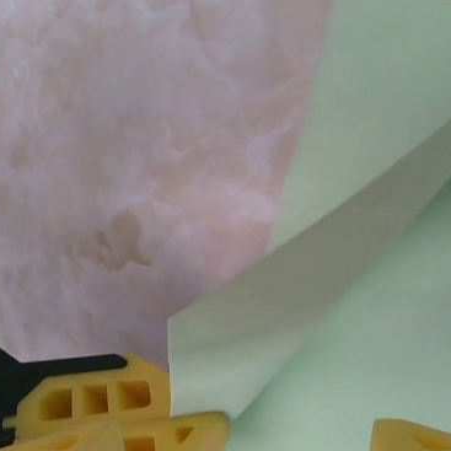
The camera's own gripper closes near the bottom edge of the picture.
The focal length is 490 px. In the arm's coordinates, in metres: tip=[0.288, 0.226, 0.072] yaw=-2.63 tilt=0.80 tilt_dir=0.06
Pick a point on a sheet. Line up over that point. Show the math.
Sheet: pixel (441, 280)
Where the gripper would land: (398, 359)
Offset right in the picture ≈ 0.011 m
Offset up in the picture ≈ 0.025 m
Picture right, in the arm's axes = (cos(yaw), sin(yaw)) = (cos(-2.63), sin(-2.63)) = (-0.872, -0.490)
Picture up, in the arm's axes = (-sin(yaw), cos(yaw)) = (0.490, -0.872)
Move = offset right · picture right + offset up · picture up = 0.011 · (-0.872, -0.490) + 0.025 · (0.490, -0.872) = (0.003, -0.027) m
Target = tip + move = (0.288, 0.226) + (0.003, -0.027) = (0.291, 0.199) m
Distance to move = √(0.003² + (-0.027)²) = 0.027 m
Already lined up (within 0.02 m)? 0.027 ≥ 0.02, so no
